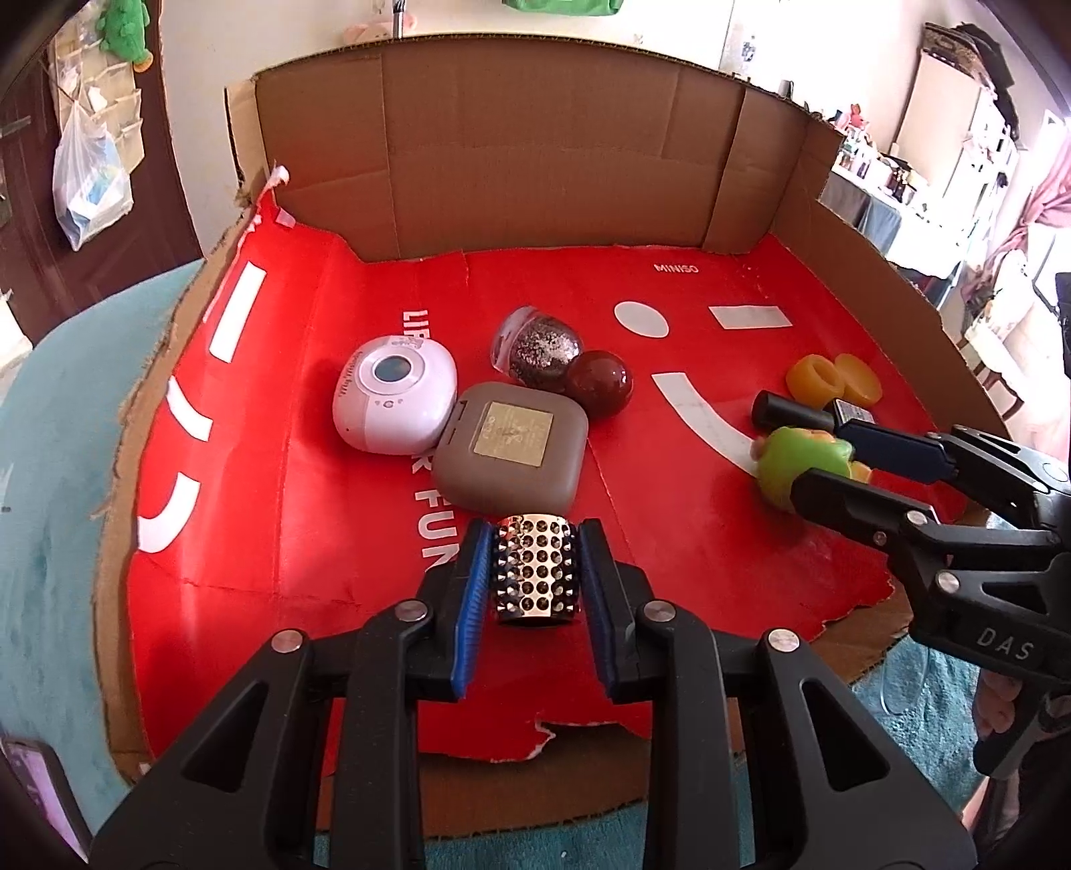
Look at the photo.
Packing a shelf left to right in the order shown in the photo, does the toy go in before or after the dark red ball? after
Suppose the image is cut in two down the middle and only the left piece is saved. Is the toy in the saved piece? no
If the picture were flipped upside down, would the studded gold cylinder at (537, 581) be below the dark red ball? no
